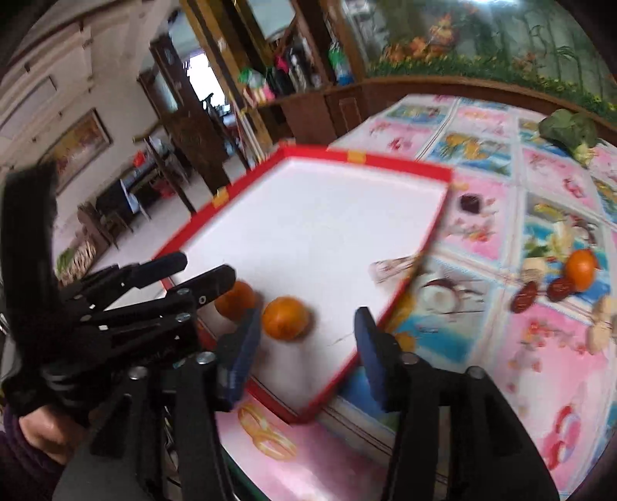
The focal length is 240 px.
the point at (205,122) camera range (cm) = 289.6
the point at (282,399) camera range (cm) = 13.5
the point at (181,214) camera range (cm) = 255.9
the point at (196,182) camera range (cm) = 323.2
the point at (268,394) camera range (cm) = 13.9
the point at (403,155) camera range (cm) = 30.3
